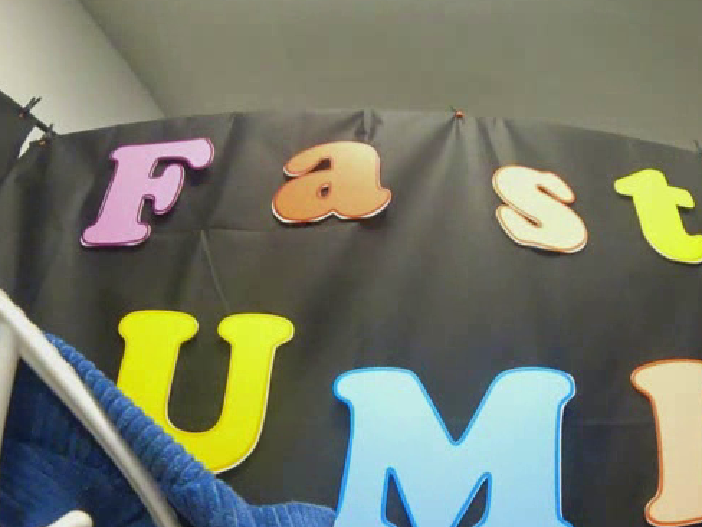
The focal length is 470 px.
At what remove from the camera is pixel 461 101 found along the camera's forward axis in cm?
232.7

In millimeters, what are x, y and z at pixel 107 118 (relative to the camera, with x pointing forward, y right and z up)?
(1961, -1147, 869)

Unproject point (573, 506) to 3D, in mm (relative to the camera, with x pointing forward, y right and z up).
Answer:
(480, 310, -337)

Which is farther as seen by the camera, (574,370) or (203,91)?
(203,91)

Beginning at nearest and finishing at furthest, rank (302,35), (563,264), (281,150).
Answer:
(563,264) → (281,150) → (302,35)

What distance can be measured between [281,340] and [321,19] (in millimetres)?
1878

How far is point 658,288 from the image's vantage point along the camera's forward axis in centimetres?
68.6

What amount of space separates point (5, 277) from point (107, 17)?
1824mm

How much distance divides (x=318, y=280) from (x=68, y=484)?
0.661 metres

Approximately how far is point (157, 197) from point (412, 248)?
529 mm

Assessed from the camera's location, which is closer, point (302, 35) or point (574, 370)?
point (574, 370)

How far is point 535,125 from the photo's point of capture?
978mm

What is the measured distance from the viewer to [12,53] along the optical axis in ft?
4.235

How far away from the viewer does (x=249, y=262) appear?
79.4 cm

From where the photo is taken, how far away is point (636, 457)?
509 mm

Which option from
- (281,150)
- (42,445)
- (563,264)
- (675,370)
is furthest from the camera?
(281,150)

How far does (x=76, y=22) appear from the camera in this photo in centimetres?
166.1

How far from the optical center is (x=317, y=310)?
0.727 m

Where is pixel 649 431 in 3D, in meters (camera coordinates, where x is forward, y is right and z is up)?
(0.530, 0.447, -0.243)

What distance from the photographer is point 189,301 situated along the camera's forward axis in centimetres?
76.4

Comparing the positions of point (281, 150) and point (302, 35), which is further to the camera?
point (302, 35)

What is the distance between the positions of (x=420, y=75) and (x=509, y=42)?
0.516m

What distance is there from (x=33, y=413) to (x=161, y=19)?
2.391m
